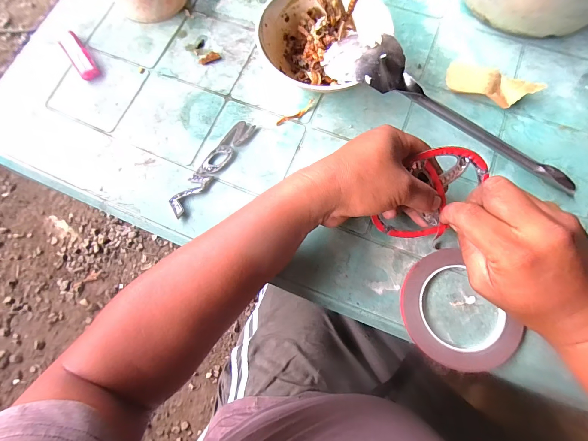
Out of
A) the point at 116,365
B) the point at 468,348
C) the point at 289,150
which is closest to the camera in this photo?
the point at 116,365

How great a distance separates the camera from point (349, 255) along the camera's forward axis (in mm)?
316

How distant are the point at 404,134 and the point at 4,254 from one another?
1.386m

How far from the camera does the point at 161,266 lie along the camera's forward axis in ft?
0.810

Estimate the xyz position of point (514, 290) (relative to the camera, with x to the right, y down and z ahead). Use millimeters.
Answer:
(168, 53, 228)

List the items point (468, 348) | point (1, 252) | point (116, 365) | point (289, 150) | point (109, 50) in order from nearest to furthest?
point (116, 365) < point (468, 348) < point (289, 150) < point (109, 50) < point (1, 252)

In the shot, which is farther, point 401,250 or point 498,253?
point 401,250

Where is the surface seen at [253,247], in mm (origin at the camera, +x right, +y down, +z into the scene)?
(-32, 22, 242)

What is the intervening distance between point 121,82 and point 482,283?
462mm

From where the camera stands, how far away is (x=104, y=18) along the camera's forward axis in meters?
0.399

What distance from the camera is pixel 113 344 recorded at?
216 millimetres

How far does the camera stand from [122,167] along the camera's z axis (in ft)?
1.148

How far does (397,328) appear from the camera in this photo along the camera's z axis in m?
0.300

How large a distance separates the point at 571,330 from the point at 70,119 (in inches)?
21.51

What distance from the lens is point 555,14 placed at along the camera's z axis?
323mm

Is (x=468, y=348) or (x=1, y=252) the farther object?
(x=1, y=252)

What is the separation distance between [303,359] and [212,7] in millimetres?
522

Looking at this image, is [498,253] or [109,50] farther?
[109,50]

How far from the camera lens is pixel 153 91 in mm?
376

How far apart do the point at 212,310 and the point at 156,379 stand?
66 millimetres

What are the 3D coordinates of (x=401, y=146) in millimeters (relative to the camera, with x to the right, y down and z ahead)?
(100, -68, 277)

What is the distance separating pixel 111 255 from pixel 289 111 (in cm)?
93.9

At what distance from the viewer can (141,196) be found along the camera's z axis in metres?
0.335
